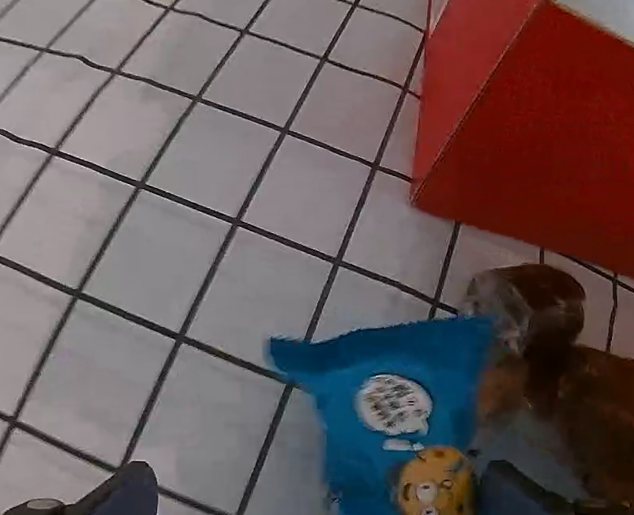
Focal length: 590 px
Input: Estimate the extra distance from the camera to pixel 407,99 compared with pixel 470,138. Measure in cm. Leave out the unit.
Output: 7.0
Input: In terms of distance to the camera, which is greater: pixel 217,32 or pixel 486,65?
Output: pixel 217,32
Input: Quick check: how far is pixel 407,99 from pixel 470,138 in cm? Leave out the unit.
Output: 7.7
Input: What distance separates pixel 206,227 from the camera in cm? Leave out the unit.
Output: 20.4
